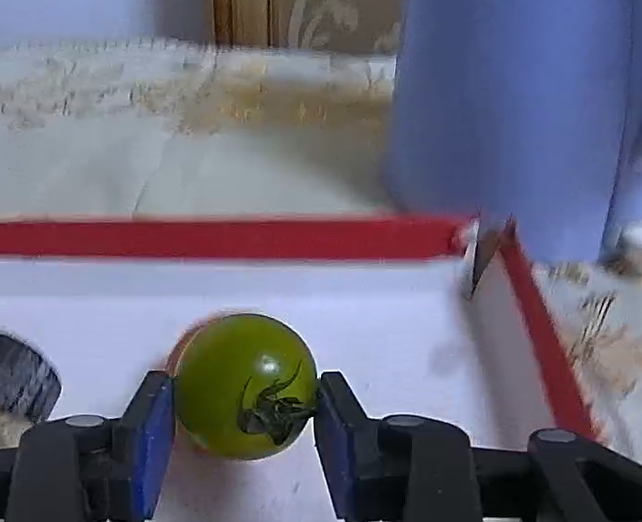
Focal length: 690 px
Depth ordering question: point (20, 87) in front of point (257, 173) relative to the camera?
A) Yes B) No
B
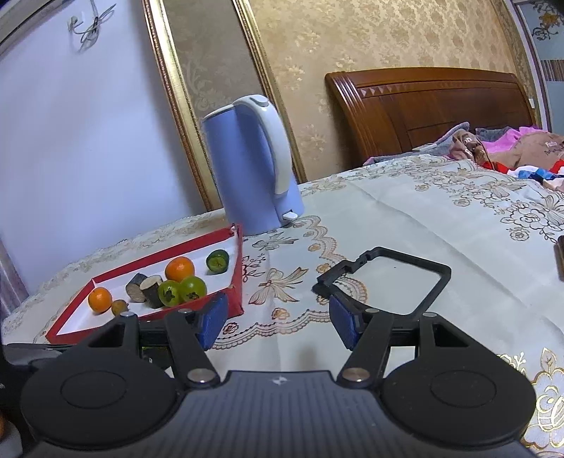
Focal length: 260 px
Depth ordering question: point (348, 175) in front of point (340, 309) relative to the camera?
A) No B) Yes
A
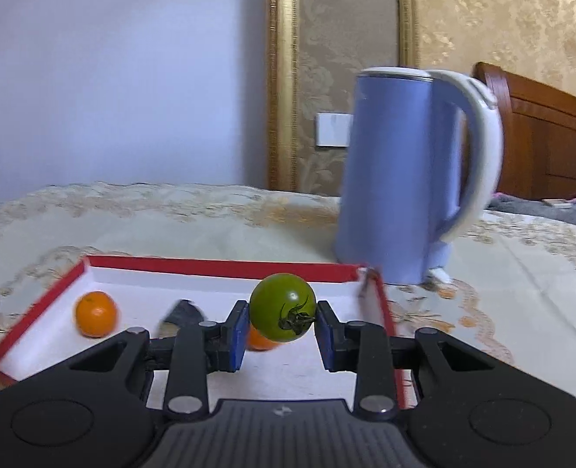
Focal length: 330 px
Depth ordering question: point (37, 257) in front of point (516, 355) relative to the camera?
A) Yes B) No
B
